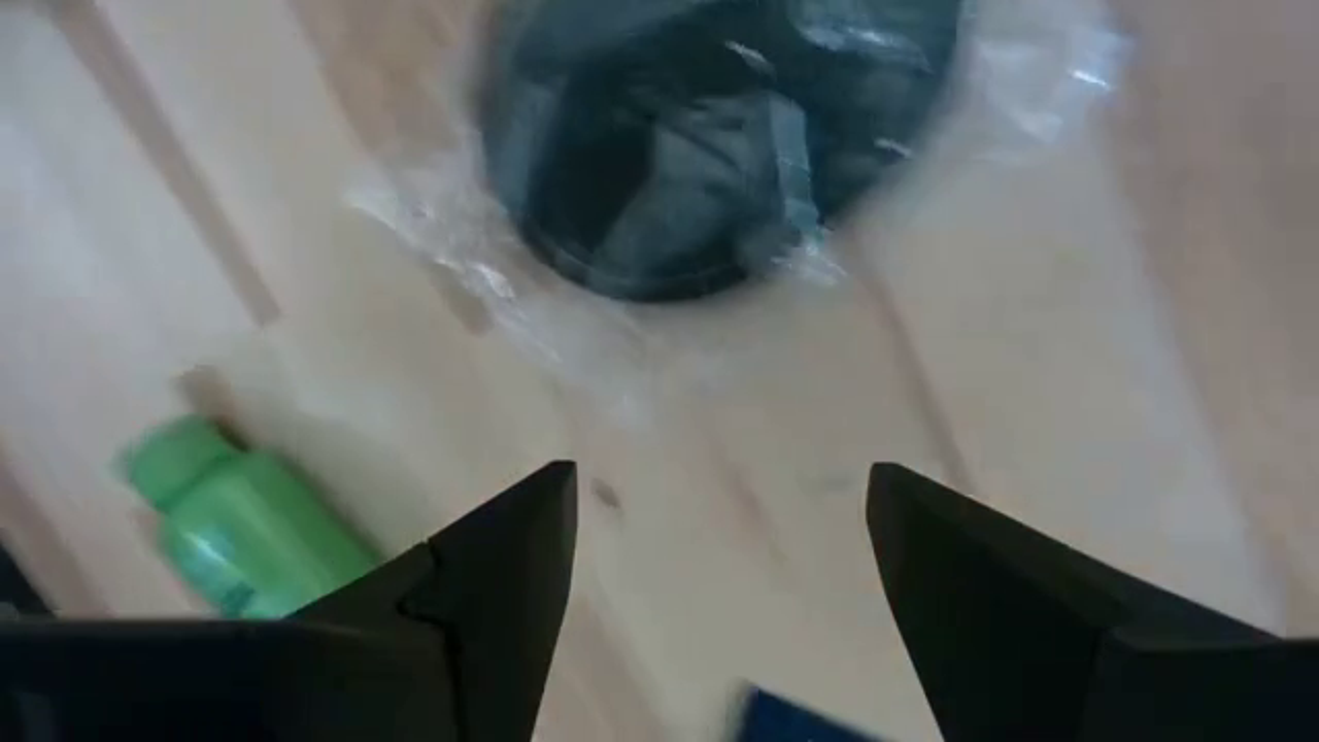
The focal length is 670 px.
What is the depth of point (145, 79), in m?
0.161
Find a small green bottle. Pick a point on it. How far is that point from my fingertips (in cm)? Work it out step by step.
Where the fingertips would meet: pixel (724, 487), depth ≈ 10.9 cm
Small green bottle: pixel (258, 545), depth ≈ 16.0 cm
Forward = object depth − fingertip depth = 16.0 − 10.9 = 5.1 cm
Right of the fingertips ≈ -10.7 cm
Down from the fingertips ≈ 2.3 cm
Distance = √(forward² + right² + down²) = √(5.1² + (-10.7)² + 2.3²) = 12.1 cm
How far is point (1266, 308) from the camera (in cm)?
11.9
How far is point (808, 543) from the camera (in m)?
0.151
